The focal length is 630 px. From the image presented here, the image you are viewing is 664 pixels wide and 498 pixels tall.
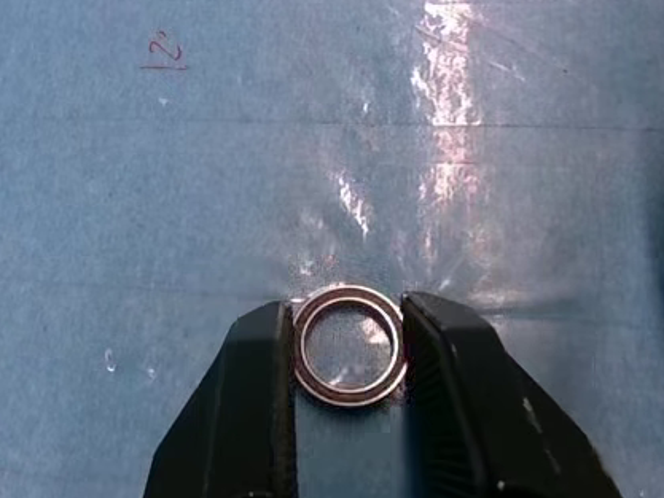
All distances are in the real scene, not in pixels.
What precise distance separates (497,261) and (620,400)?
3.0cm

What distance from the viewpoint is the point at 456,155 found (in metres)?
0.122

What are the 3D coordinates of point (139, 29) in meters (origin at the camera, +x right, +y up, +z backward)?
(-0.044, 0.050, -0.138)

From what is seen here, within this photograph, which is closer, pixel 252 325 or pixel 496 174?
pixel 252 325

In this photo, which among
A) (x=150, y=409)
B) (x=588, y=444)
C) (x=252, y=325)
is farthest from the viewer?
(x=150, y=409)

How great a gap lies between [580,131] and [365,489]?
0.077 metres

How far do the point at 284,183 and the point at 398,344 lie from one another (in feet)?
0.129

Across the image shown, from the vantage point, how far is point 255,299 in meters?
0.116

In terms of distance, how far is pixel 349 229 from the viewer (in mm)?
118

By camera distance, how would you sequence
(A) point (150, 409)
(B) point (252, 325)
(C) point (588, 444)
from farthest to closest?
1. (A) point (150, 409)
2. (B) point (252, 325)
3. (C) point (588, 444)

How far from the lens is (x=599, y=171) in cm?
11.9

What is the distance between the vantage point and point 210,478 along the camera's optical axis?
6.6 cm

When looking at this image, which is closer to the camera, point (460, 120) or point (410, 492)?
point (410, 492)

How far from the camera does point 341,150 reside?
12.4cm

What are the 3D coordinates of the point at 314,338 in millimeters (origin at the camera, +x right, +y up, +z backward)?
(-3, -15, -107)

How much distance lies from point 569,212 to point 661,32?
0.145 ft

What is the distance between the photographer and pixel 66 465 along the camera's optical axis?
10.9cm

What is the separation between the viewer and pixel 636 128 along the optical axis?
122mm

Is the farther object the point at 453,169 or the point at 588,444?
the point at 453,169

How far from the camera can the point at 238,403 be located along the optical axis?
0.074 m

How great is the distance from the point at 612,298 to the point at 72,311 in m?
0.098

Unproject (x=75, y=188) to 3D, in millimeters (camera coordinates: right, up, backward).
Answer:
(-53, 12, -127)
